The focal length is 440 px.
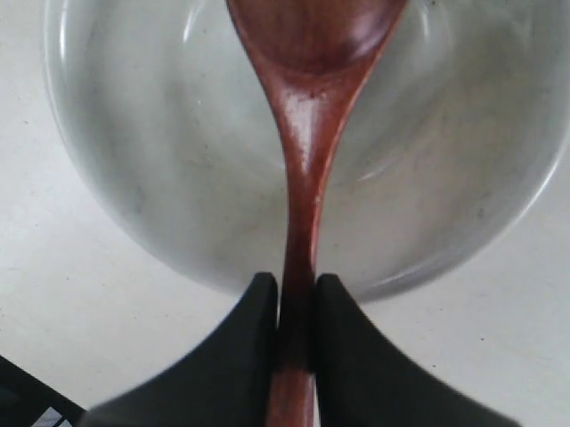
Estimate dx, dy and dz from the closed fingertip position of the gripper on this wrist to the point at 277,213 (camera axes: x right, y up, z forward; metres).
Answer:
(-0.004, 0.027, 0.040)

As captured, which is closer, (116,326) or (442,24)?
(442,24)

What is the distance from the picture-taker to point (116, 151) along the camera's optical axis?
5.12 inches

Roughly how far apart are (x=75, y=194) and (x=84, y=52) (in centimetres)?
9.5

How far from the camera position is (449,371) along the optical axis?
8.42 inches

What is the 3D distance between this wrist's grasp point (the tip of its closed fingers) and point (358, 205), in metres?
0.057

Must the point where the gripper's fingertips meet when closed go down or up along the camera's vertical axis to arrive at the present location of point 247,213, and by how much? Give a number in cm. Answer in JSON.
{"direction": "up", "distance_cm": 2.8}

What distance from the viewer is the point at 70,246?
0.681 ft

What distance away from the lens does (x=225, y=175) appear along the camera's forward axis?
0.161 metres

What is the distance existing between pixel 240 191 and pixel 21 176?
0.103 metres

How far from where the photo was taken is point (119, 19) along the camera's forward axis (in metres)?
0.121

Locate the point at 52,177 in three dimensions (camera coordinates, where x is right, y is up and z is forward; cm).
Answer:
(-10.0, 0.8, 19.1)

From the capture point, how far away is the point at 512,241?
0.582 ft

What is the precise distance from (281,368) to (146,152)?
0.077 metres

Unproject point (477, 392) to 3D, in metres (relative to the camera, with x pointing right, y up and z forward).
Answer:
(0.095, -0.097, 0.218)

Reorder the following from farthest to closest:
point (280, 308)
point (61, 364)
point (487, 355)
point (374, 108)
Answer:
1. point (61, 364)
2. point (487, 355)
3. point (374, 108)
4. point (280, 308)

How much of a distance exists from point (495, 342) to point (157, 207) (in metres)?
0.164

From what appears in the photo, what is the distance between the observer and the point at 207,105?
0.157m

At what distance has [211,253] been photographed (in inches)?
5.62

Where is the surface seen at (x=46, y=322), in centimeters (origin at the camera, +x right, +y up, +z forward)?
(-12.6, -6.7, 23.5)

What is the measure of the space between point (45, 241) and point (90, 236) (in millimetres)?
24

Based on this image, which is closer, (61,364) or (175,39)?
(175,39)

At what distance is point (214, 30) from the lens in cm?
14.6

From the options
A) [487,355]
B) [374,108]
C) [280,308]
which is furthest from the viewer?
[487,355]

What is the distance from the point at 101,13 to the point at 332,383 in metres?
0.105

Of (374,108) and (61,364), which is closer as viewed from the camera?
(374,108)

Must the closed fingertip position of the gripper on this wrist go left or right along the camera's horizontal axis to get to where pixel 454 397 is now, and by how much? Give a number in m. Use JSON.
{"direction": "right", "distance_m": 0.023}
